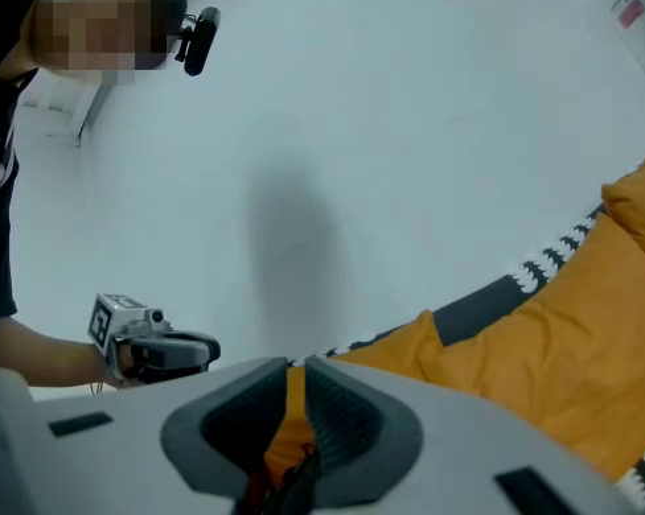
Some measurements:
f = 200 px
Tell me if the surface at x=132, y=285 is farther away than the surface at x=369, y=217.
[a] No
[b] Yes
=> b
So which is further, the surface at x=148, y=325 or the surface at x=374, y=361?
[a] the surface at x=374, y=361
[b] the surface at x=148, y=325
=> a
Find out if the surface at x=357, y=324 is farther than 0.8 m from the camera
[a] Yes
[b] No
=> b
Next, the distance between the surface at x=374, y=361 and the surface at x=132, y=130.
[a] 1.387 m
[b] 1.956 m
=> a
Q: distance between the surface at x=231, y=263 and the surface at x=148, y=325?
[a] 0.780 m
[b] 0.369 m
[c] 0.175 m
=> b
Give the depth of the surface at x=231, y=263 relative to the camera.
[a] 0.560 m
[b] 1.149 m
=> a
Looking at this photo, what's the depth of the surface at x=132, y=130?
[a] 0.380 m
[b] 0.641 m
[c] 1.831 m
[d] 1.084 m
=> b
